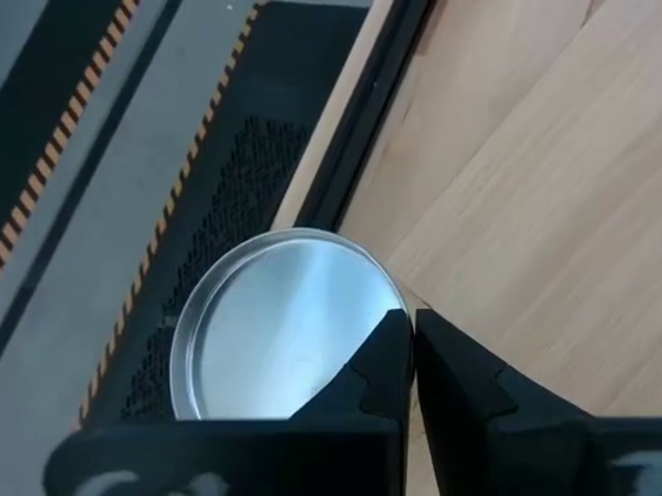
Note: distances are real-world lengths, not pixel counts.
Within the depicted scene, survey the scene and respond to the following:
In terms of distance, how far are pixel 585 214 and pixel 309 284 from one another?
0.13 metres

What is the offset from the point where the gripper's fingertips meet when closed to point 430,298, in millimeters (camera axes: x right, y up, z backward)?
(26, -3, -91)

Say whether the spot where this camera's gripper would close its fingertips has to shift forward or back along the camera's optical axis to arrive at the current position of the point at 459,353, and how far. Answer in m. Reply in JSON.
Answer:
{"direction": "back", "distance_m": 0.030}

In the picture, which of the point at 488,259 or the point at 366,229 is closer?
the point at 488,259

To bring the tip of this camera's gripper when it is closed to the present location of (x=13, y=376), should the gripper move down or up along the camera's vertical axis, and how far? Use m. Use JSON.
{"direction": "down", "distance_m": 0.398}

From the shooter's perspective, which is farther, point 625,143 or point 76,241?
point 76,241

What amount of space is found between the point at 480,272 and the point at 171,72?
1.64 metres

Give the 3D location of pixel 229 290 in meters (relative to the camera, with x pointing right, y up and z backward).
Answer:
(-0.030, -0.013, -0.138)

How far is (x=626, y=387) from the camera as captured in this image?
0.16 meters

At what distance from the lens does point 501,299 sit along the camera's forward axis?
0.616ft

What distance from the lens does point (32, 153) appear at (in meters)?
1.74

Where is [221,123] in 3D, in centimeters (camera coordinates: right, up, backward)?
(-34.1, 39.2, -144.0)

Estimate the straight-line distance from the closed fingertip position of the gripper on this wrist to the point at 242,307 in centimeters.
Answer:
5.3

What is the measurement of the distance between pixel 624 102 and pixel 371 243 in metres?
0.14

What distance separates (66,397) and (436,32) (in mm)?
1559

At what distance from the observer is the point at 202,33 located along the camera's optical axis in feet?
5.16

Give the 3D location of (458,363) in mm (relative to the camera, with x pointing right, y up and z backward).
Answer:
(22, -20, -74)

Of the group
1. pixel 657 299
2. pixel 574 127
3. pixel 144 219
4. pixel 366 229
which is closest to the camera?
pixel 657 299

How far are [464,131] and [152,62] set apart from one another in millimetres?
1650

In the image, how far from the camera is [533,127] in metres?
0.20

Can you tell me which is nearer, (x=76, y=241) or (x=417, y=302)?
(x=417, y=302)

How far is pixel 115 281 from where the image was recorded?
4.777 feet

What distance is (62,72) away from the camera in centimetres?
179.8

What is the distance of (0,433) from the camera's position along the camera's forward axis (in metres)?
1.49

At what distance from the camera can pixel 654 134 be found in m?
0.18

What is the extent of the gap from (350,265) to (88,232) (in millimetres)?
1633

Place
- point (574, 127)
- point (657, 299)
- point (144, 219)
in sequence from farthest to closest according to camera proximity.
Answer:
point (144, 219)
point (574, 127)
point (657, 299)
